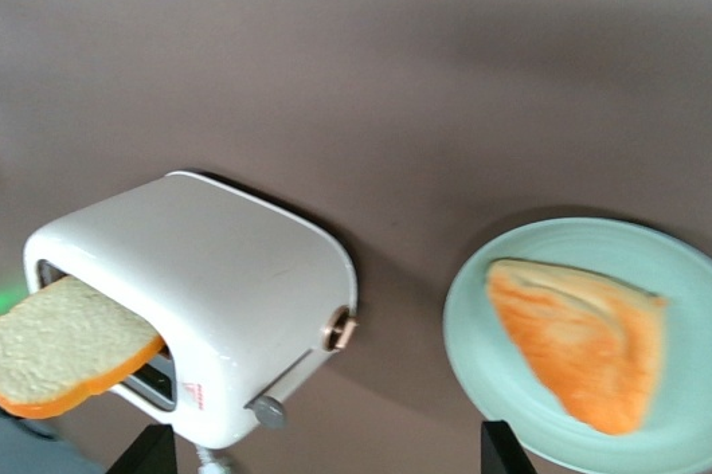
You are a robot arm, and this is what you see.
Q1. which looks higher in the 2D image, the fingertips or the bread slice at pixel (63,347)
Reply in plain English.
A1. The bread slice at pixel (63,347) is higher in the 2D image.

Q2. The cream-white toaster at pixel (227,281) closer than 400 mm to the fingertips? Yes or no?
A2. Yes.

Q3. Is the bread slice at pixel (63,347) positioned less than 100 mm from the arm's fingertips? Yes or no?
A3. No.

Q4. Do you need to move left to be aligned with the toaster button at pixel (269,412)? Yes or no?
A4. Yes.

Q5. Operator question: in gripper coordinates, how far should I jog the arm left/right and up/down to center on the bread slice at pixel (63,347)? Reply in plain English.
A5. The sideways and vertical offset from the gripper's axis to the bread slice at pixel (63,347) is 191 mm to the left and 41 mm down.

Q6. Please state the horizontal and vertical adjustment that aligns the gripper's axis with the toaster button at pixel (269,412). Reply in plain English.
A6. It's 54 mm to the left and 82 mm down in the gripper's frame.

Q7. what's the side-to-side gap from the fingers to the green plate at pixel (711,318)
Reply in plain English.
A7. My estimate is 215 mm to the right.

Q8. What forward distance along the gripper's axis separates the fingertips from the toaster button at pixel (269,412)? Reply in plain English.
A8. 172 mm ahead.

